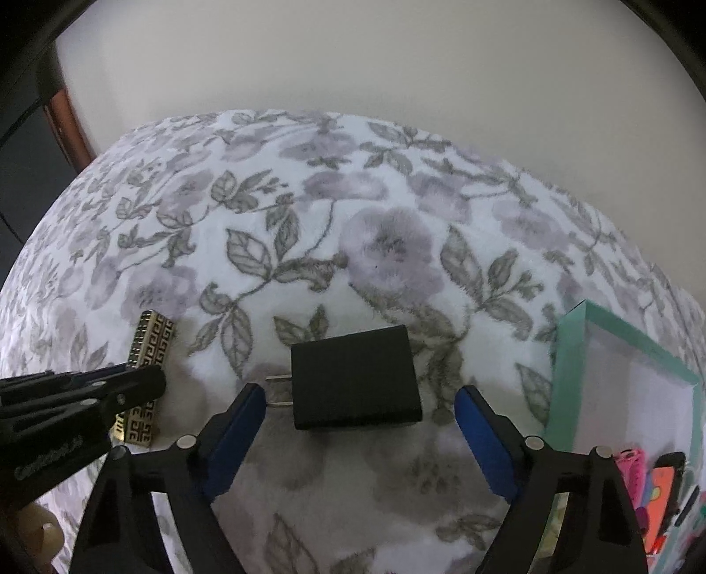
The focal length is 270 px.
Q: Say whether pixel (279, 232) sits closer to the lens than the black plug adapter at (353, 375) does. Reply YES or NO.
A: NO.
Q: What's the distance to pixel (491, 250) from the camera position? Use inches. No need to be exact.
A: It's about 6 in away.
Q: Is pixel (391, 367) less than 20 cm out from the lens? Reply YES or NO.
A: YES.
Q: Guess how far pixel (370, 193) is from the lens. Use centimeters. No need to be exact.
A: The depth is 19 cm.
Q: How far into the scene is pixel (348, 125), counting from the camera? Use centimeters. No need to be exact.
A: Somewhere near 25 cm.
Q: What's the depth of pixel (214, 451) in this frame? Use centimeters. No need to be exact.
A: Close to 6 cm.
